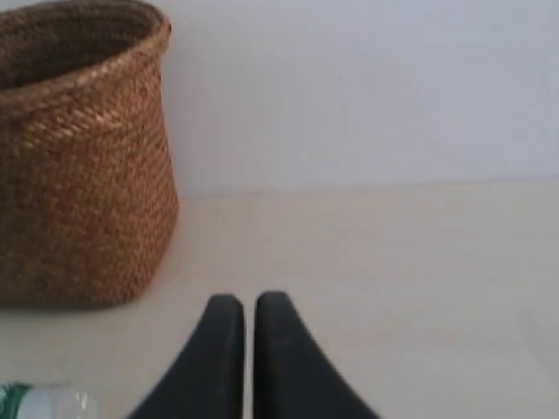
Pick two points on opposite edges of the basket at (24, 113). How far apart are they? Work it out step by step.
Real size: about 31.2 cm
Edges: (6, 12), (20, 305)
Size in pixels = sqrt((20 - 6)^2 + (305 - 12)^2) = 293 px
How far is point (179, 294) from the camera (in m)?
0.62
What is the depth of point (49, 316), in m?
0.62
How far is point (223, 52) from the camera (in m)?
0.69
